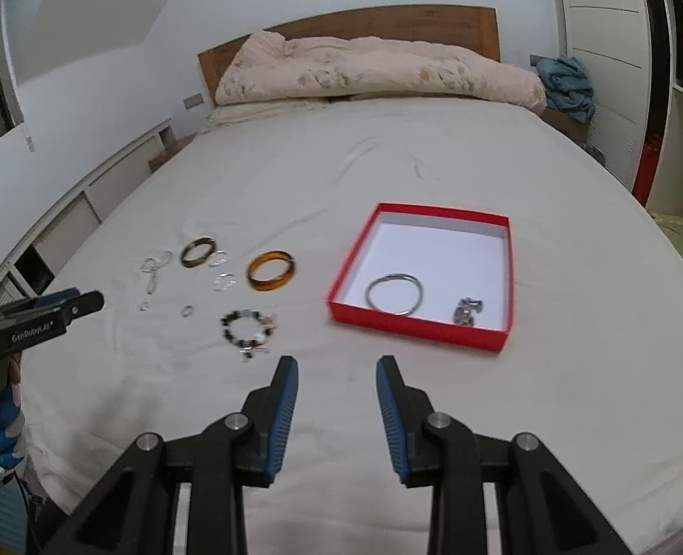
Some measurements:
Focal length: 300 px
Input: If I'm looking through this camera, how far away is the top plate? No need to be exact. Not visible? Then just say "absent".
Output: absent
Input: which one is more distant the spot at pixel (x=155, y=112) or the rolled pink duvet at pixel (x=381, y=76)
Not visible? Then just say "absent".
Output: the spot at pixel (x=155, y=112)
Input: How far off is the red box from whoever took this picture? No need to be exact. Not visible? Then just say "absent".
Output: 0.31 metres
